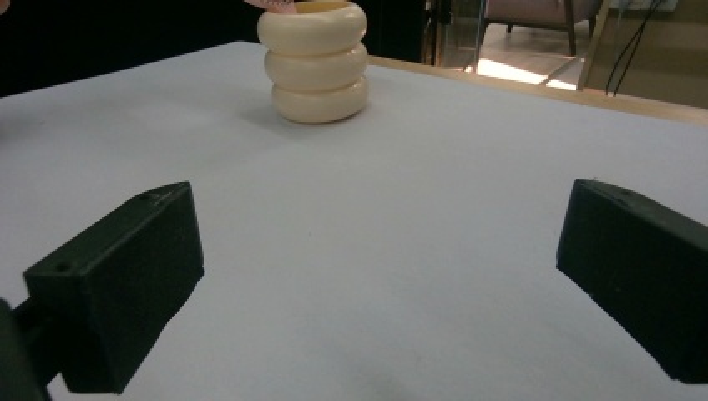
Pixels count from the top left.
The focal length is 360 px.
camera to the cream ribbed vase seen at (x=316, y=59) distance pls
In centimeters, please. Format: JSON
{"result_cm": 33}

